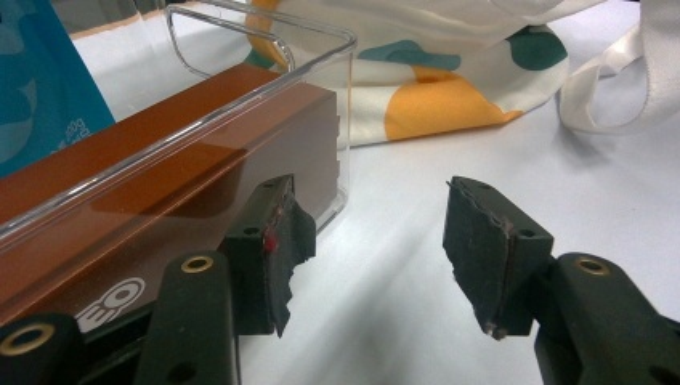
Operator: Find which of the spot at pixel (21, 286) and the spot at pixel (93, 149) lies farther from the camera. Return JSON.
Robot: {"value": "spot at pixel (93, 149)"}
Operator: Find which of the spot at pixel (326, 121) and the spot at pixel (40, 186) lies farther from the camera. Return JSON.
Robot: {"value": "spot at pixel (326, 121)"}
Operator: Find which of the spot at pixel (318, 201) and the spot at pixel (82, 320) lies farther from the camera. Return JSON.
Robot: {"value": "spot at pixel (318, 201)"}
